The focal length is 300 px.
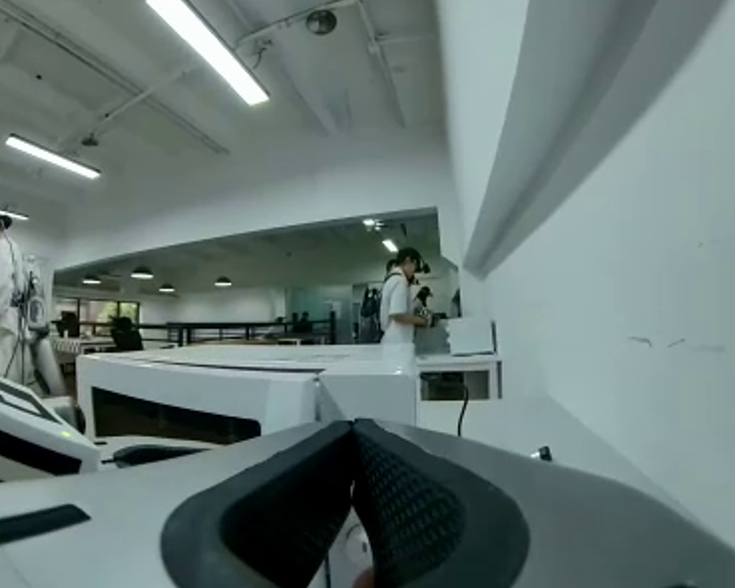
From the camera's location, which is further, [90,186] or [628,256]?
[90,186]

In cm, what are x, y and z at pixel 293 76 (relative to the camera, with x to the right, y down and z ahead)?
(-63.2, -187.3, 219.1)

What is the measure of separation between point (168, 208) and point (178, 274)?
1.900 meters

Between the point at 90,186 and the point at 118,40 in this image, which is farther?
the point at 90,186

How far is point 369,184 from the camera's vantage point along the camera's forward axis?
2.993 m

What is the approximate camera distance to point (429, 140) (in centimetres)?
283.7

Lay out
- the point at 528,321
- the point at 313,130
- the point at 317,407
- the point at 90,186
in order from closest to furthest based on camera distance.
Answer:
the point at 317,407 < the point at 528,321 < the point at 313,130 < the point at 90,186

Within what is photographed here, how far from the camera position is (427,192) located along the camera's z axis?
2.838 metres

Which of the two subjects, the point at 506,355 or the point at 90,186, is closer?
the point at 506,355

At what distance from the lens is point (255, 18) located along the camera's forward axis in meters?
1.569

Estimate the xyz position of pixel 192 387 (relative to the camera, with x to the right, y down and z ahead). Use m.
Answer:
(-0.170, 0.094, 0.264)

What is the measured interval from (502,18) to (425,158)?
2587mm

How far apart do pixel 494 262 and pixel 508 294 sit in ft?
1.248

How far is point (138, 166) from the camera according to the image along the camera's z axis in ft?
12.228

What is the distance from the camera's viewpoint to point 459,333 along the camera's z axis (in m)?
2.005

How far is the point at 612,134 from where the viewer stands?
0.420m

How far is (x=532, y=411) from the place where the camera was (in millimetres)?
844

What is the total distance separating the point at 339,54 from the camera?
206.2 centimetres

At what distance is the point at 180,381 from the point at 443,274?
17.440 feet

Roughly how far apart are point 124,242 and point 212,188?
6.387 feet

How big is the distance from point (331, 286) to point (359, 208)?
229.9 cm

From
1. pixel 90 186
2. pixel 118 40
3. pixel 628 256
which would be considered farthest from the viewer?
pixel 90 186

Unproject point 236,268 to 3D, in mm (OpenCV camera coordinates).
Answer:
(-2372, -450, 5146)
